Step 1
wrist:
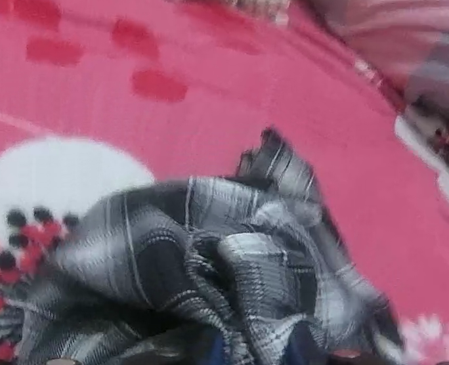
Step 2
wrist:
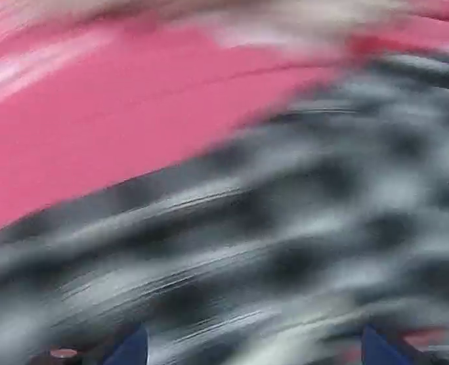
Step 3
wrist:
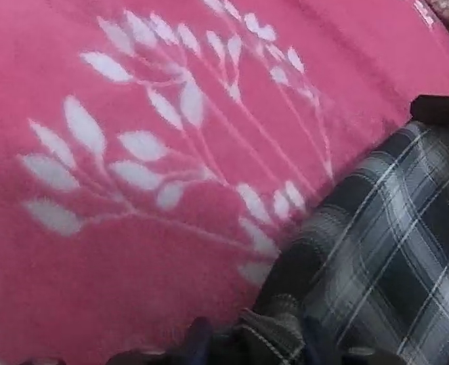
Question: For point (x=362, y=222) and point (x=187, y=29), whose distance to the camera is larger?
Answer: Point (x=187, y=29).

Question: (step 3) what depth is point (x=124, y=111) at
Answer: About 7.6 in.

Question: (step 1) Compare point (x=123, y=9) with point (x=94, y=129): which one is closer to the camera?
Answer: Point (x=94, y=129).

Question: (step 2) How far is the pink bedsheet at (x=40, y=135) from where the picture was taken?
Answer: About 14.6 in.

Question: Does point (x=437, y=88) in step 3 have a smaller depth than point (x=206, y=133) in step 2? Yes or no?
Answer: No.

